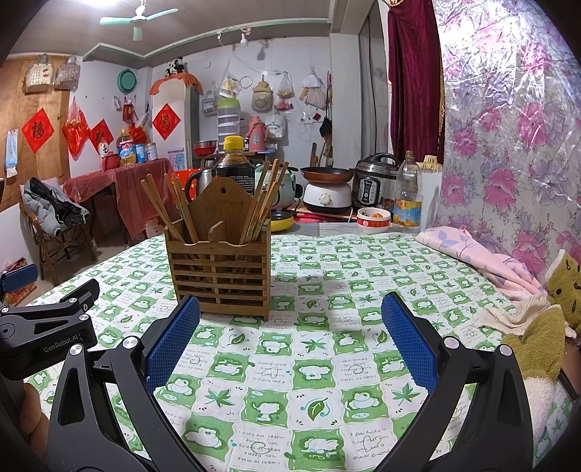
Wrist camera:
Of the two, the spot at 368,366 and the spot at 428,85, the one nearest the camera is the spot at 368,366.
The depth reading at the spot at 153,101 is 77.5 inches.
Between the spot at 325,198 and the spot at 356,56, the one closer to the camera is the spot at 325,198.
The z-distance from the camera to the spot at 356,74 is 72.7 inches.
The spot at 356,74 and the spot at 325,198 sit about 72.6 inches from each other.
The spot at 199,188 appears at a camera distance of 42.9 inches.
